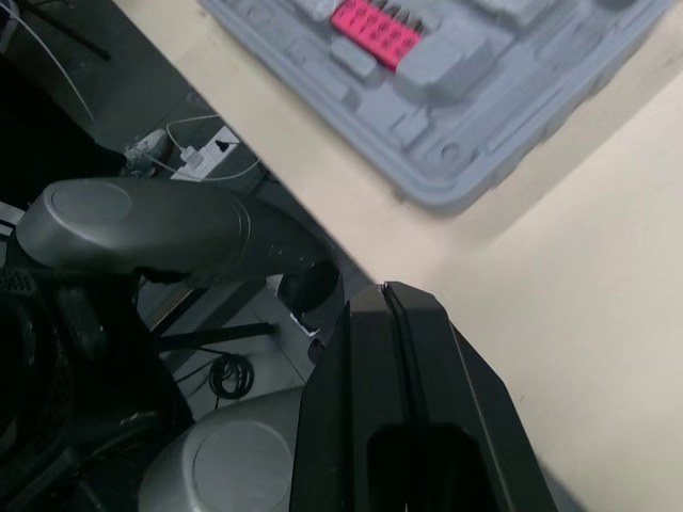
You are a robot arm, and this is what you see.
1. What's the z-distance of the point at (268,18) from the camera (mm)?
223 millimeters
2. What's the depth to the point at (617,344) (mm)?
136 millimeters
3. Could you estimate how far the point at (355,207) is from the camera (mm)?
183 millimeters
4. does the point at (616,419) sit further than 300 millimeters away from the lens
no
